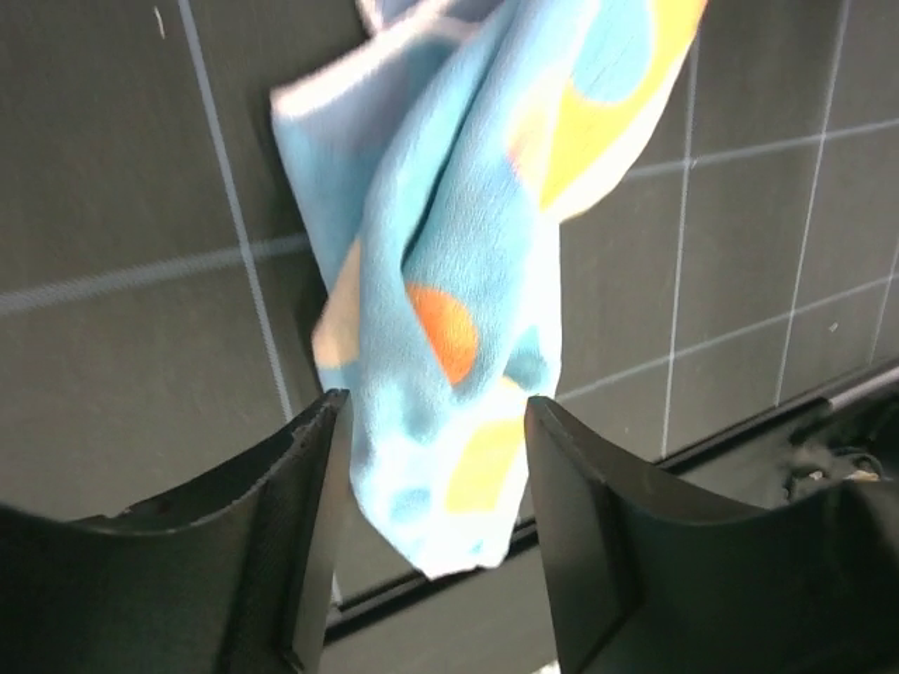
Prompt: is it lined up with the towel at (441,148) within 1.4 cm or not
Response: no

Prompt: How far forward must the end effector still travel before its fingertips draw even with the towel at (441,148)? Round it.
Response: 8 cm

